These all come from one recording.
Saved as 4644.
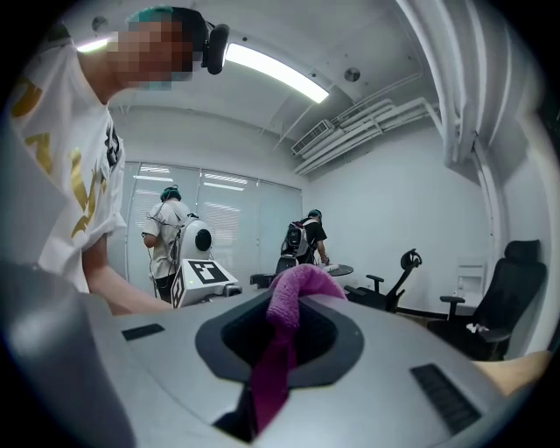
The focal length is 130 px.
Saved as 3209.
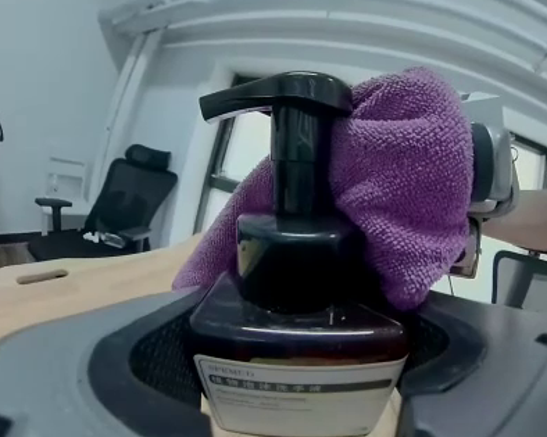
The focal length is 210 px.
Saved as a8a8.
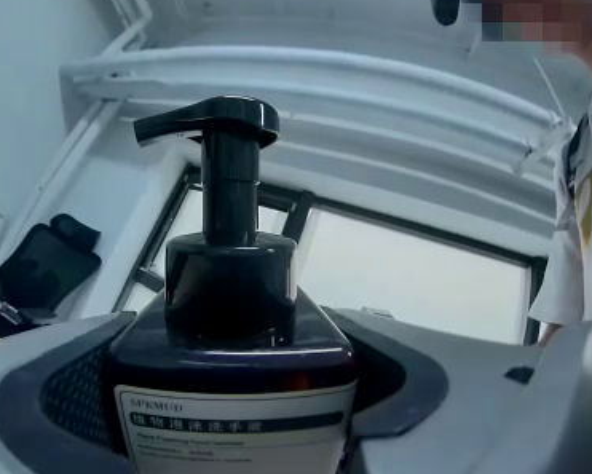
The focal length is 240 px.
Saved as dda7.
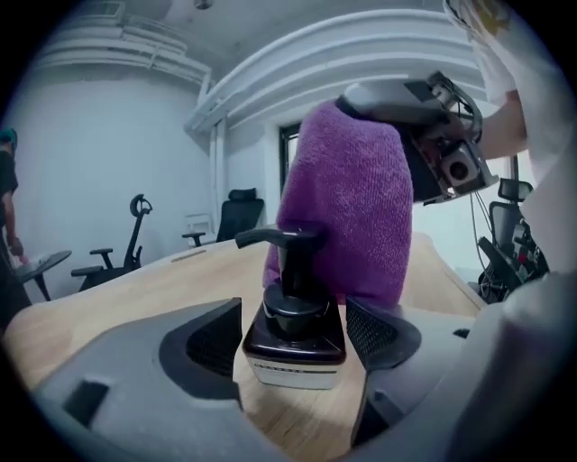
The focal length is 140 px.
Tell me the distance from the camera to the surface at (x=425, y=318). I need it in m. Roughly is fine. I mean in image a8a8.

About 1.4 m.

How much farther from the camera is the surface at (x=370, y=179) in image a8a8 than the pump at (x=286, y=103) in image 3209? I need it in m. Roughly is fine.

1.2 m.

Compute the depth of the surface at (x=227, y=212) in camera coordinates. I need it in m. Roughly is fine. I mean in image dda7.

About 1.4 m.

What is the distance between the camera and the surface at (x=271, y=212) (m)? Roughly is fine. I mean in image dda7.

About 1.5 m.

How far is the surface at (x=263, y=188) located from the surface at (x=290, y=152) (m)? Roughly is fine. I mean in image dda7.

About 0.6 m.

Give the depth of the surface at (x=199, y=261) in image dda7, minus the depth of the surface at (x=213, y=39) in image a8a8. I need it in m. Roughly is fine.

-1.2 m.

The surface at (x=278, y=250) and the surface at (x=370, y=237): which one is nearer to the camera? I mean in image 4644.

The surface at (x=370, y=237).

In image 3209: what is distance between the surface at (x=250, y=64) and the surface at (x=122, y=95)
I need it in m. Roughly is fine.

About 1.0 m.

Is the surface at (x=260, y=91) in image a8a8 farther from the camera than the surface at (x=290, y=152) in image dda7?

No.

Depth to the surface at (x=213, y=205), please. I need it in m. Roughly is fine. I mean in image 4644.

About 2.1 m.

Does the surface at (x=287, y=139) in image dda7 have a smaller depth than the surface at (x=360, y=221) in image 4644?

Yes.

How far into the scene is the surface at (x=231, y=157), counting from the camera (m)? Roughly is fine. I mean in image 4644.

About 2.2 m.

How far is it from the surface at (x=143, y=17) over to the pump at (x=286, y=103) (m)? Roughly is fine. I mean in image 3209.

About 2.0 m.

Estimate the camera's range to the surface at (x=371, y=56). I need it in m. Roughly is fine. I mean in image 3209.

About 0.9 m.

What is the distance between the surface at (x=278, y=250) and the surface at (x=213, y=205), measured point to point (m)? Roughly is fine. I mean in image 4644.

About 1.5 m.

